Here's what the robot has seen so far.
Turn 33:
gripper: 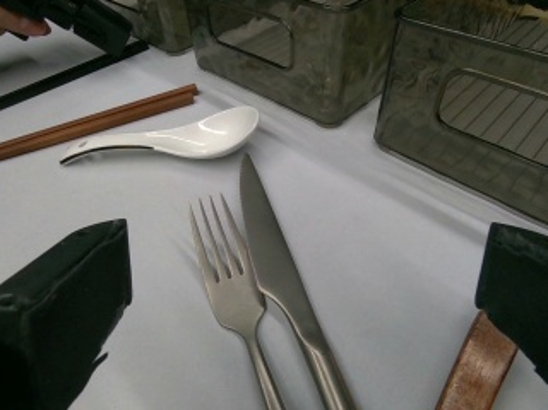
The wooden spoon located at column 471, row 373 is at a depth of 13.1 centimetres.
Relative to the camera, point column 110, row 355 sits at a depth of 15.2 centimetres.
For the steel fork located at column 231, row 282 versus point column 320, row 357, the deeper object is the steel fork located at column 231, row 282.
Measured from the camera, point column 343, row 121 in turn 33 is 25.0 centimetres away.
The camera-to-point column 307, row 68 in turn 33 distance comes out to 22.9 centimetres.
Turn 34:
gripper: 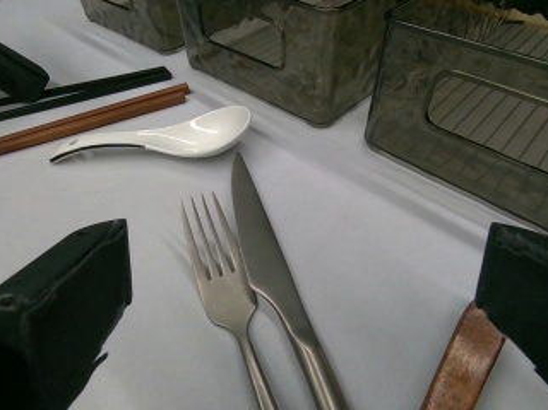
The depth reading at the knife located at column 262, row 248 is 18.1 centimetres.
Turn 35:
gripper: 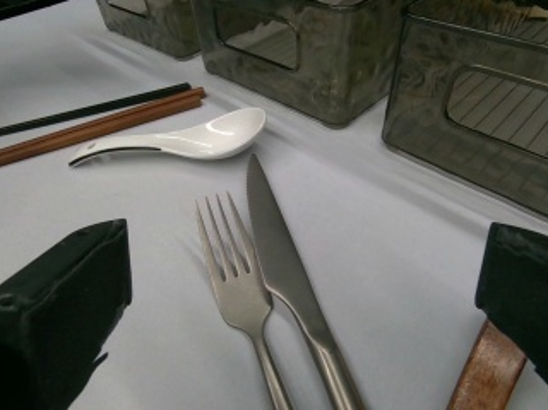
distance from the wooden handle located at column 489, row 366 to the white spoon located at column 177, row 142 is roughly 19.3 centimetres
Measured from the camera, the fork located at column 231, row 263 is 17.8 centimetres away.
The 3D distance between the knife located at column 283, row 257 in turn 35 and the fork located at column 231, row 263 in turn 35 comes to 2.5 centimetres.
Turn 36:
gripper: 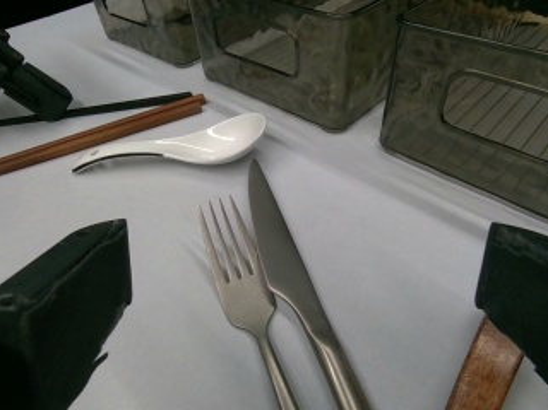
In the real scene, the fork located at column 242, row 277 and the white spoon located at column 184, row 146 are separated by 10.3 centimetres, point to point.
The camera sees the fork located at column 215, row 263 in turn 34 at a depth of 17.9 centimetres.
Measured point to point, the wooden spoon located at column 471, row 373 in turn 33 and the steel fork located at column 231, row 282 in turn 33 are 10.0 centimetres apart.
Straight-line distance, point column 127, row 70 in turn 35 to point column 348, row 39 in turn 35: 21.8 centimetres.
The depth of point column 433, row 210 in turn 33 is 19.4 centimetres.
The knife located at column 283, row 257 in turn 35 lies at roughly 17.5 centimetres from the camera.
